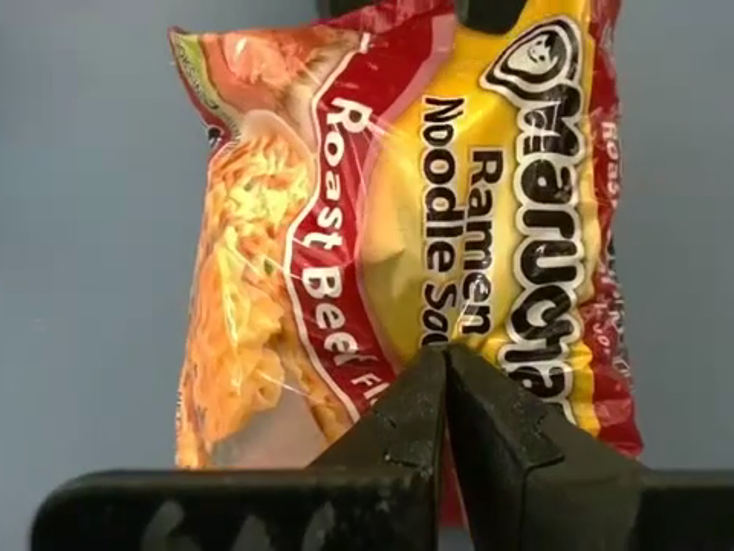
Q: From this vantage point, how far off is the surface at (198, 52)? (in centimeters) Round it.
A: 11
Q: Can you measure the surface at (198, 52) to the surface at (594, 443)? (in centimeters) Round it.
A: 11
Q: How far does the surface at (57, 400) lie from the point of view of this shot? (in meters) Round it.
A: 0.14
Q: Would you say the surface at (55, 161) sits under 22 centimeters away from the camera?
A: yep
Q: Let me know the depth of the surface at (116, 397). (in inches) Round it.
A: 5
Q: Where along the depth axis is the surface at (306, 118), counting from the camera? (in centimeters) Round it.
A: 10
